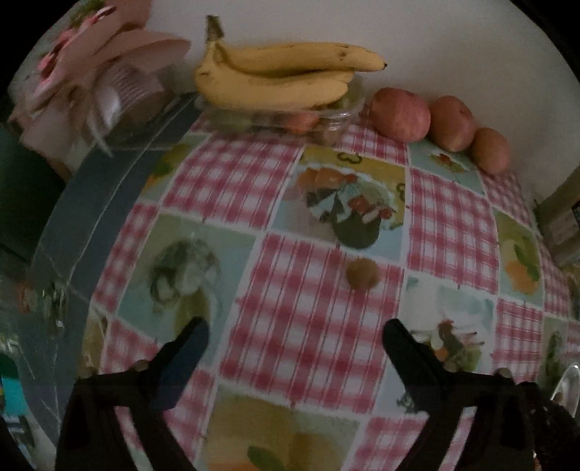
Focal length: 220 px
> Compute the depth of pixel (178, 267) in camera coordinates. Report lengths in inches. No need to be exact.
7 inches
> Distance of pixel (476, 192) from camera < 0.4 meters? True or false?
true
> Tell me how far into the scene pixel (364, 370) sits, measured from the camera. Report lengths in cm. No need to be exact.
15 centimeters
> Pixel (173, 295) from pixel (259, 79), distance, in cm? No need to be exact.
24 centimeters
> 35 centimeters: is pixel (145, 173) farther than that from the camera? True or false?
false
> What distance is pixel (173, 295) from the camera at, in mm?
170 millimeters
